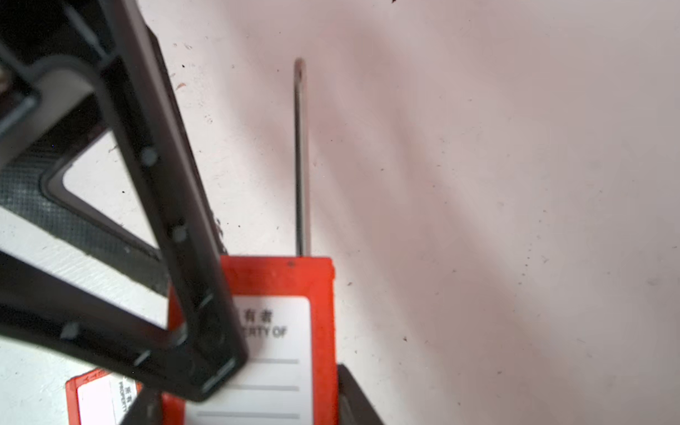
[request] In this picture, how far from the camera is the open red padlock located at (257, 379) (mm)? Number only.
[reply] 82
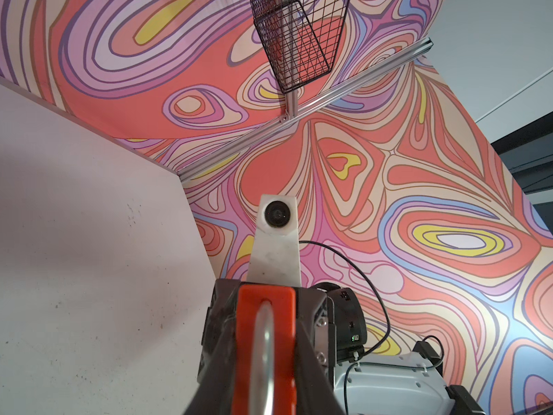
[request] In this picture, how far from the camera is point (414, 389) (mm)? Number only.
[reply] 302
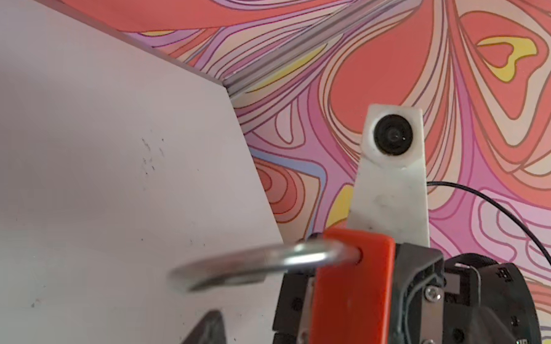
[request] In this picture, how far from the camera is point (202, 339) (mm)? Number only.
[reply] 92
